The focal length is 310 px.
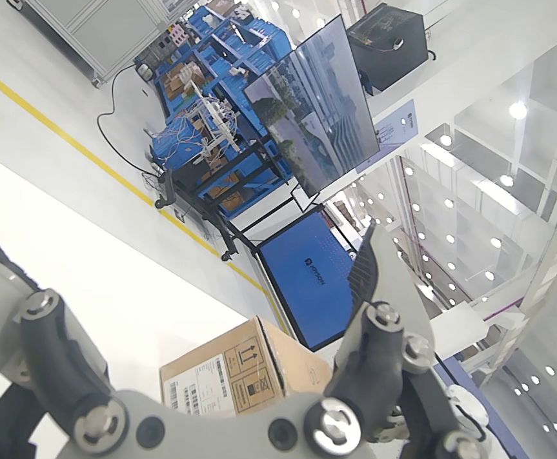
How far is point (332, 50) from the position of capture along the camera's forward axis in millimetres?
2167

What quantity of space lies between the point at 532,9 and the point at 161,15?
3.652 meters

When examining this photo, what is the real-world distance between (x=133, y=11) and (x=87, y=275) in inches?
117.34

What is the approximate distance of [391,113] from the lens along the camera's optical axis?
350.2cm

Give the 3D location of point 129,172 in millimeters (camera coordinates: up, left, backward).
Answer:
(436, 1131, -2196)

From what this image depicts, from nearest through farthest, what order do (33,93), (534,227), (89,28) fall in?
(33,93), (89,28), (534,227)

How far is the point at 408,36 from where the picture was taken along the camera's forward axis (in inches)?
129.85

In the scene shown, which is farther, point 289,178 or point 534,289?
point 534,289

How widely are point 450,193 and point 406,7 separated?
3.087 m

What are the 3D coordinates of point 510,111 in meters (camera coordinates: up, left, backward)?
(1.515, -2.981, -4.328)

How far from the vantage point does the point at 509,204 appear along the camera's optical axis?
516.4 centimetres

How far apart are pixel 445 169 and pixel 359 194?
1381mm

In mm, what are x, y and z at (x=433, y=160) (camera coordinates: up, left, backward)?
(1166, -2594, -5654)

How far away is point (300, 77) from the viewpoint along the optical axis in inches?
87.07

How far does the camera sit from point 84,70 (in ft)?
8.178

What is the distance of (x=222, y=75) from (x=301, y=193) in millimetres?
1939

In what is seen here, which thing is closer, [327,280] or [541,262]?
[327,280]

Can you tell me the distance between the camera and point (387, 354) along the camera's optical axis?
8.0 cm

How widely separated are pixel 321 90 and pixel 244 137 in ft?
3.295

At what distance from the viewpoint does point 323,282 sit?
3.626 metres

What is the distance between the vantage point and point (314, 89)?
2316mm

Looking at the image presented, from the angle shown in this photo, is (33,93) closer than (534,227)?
Yes

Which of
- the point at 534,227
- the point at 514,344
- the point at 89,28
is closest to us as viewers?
the point at 89,28
